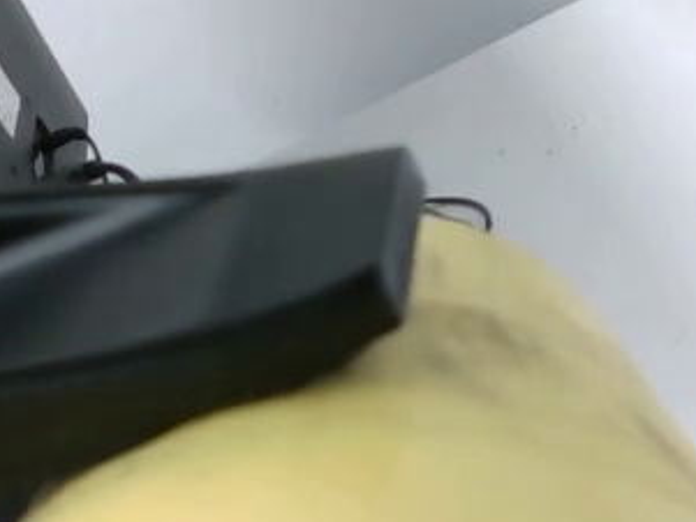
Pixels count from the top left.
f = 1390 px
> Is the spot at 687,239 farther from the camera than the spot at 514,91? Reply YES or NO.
NO
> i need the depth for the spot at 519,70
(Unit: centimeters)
95.7cm
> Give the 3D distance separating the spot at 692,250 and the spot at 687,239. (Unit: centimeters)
1.0cm
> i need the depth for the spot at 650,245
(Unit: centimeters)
75.1cm
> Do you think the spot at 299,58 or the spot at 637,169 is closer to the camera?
the spot at 637,169
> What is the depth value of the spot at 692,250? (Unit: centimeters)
73.3cm
